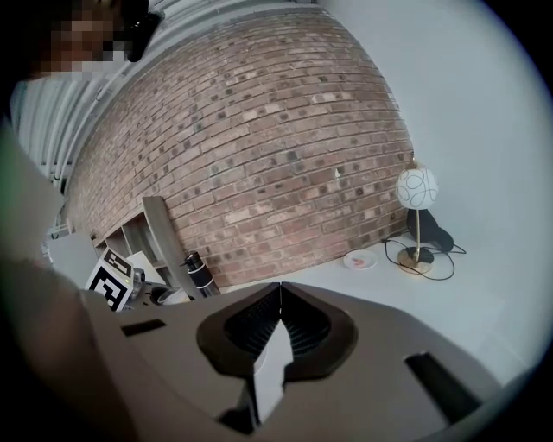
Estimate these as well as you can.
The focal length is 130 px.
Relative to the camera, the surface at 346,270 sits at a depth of 51 cm.
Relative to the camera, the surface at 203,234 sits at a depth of 59 cm.
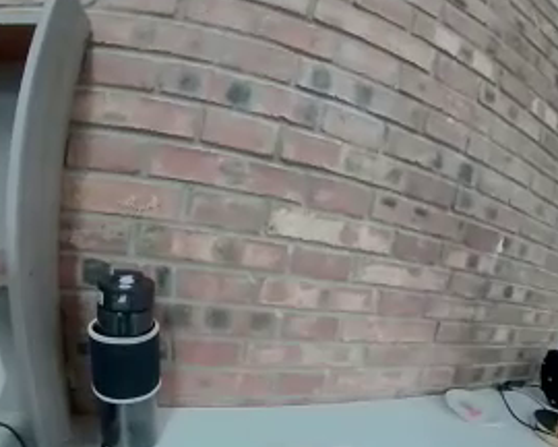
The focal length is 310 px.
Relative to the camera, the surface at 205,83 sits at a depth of 46 cm.
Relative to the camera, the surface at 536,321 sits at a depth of 71 cm.
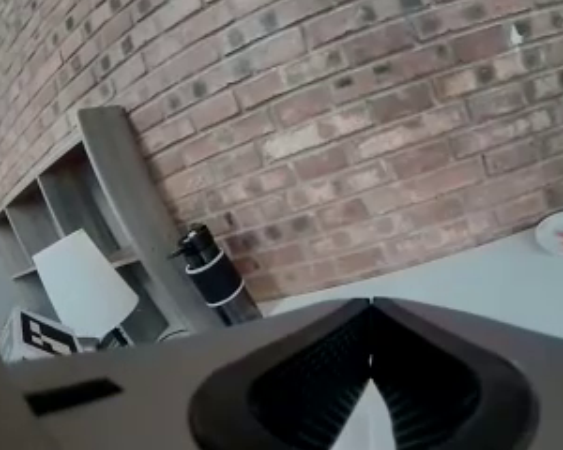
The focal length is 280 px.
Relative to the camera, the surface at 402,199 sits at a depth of 53 cm.
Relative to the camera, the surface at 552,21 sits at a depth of 27 cm.
